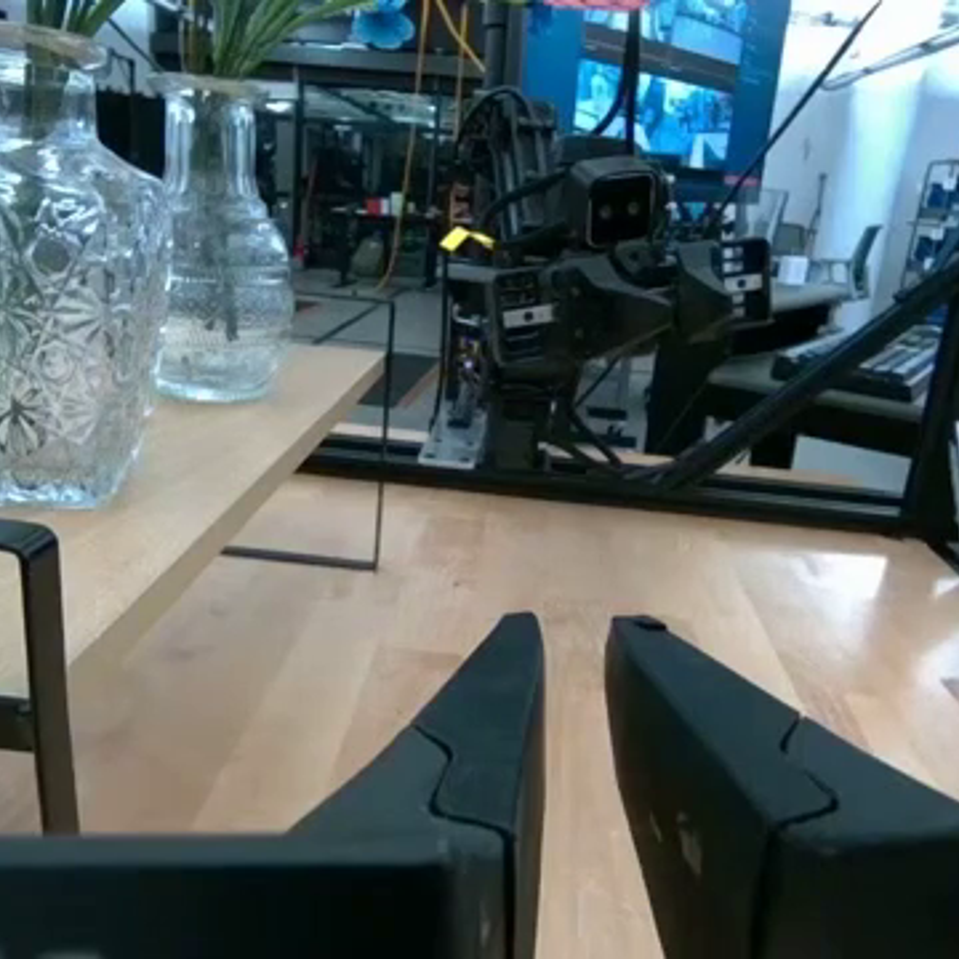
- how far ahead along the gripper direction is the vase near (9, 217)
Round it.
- 13 cm
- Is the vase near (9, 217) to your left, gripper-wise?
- Yes
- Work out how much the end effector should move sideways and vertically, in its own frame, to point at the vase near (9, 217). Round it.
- 13 cm to the left, 5 cm up
